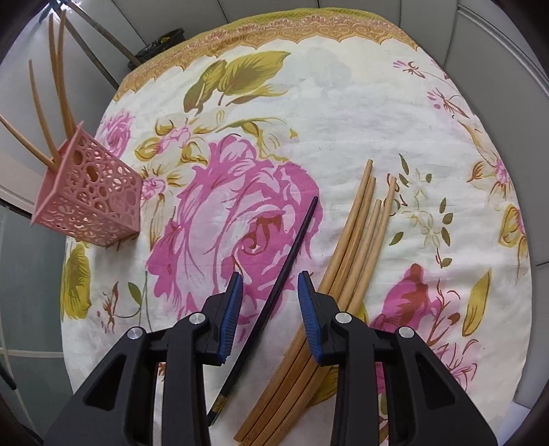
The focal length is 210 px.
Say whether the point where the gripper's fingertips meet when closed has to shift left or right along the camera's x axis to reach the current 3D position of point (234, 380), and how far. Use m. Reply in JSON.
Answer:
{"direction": "left", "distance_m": 0.026}

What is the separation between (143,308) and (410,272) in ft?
0.695

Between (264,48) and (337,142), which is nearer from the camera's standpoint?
(337,142)

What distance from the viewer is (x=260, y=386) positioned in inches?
4.54

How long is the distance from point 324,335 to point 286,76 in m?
0.244

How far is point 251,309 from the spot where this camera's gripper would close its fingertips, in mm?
24

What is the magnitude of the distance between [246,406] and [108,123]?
44.2 cm

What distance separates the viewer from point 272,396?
10.8 centimetres

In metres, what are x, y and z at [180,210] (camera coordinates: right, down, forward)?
(-0.078, -0.015, 0.172)

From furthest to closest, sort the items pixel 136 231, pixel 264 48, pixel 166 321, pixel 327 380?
1. pixel 264 48
2. pixel 136 231
3. pixel 166 321
4. pixel 327 380

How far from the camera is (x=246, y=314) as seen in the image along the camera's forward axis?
0.440 feet

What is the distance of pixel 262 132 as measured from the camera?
6.95 inches

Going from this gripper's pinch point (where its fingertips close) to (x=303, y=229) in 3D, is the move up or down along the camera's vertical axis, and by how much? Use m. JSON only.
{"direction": "up", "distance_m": 0.035}

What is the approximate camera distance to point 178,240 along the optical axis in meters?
0.164

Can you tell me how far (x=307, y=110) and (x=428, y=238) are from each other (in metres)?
0.149

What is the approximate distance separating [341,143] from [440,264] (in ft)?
0.396

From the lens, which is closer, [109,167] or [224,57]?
[109,167]

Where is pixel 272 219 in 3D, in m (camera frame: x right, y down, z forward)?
(0.002, -0.006, 0.150)

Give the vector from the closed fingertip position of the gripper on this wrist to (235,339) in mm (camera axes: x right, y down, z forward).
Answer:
(-25, 41, 1)

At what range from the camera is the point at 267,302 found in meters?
0.131

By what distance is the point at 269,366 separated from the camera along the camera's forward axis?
119mm

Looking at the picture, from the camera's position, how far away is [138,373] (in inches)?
1.80

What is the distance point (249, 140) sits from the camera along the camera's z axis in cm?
17.7

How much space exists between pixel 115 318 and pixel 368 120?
0.307 m

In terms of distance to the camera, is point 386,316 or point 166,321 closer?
point 386,316

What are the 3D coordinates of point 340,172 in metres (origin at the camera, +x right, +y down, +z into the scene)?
(0.053, -0.041, 0.148)

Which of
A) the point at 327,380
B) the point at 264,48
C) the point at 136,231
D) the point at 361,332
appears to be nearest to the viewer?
the point at 361,332
